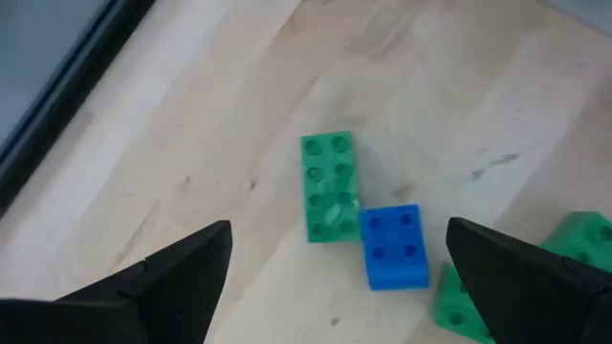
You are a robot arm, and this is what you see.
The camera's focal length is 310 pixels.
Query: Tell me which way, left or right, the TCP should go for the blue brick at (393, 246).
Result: Right
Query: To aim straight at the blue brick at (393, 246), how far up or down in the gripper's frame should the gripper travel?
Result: 3.5 cm down
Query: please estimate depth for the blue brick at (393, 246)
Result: Approximately 16.2 cm
